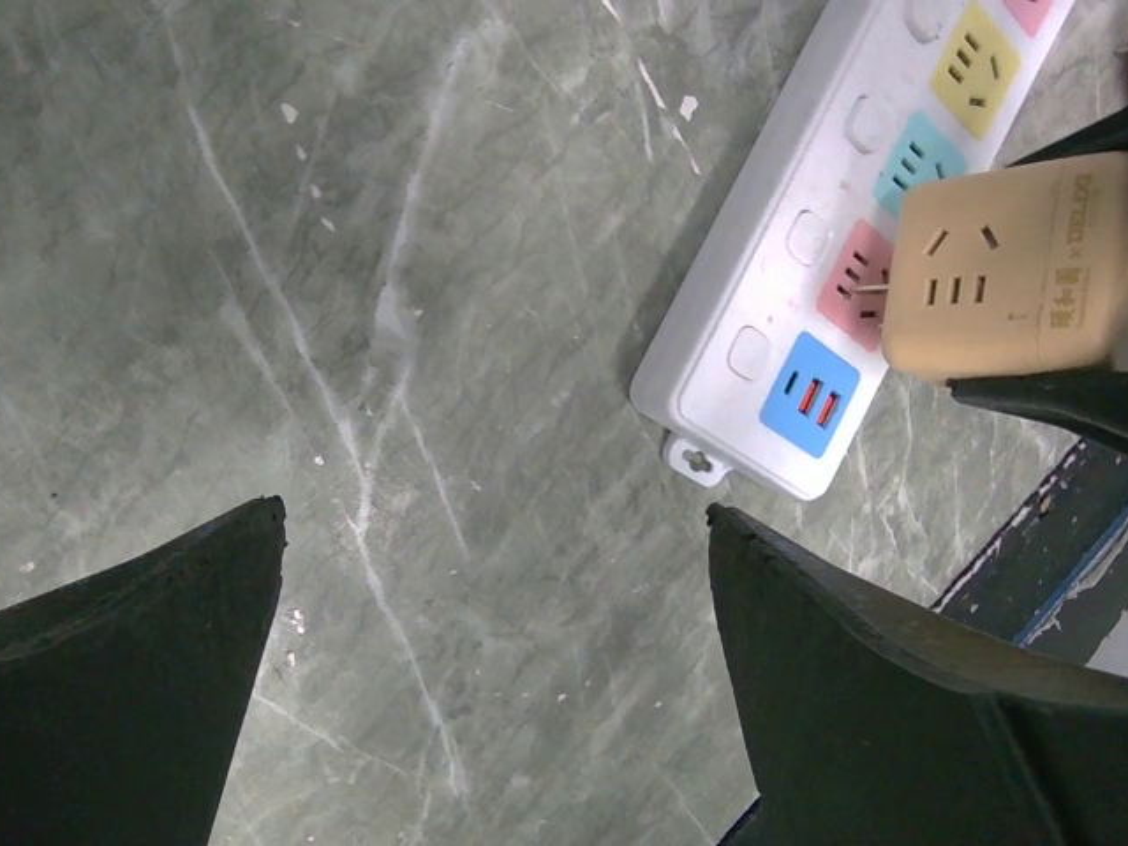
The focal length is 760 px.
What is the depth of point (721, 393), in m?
0.240
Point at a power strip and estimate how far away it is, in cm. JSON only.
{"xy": [913, 74], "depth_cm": 24.8}
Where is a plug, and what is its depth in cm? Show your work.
Position in the image: (1038, 245)
Edges: (1028, 167), (1034, 373)
Apparent size = √((1034 − 1028)² + (373 − 167)²) = 206 px
True size ≈ 5.5 cm
Depth = focal length × true size ÷ apparent size = 760 × 5.5 ÷ 206 = 20.3 cm
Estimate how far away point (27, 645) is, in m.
0.078
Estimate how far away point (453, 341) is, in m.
0.233
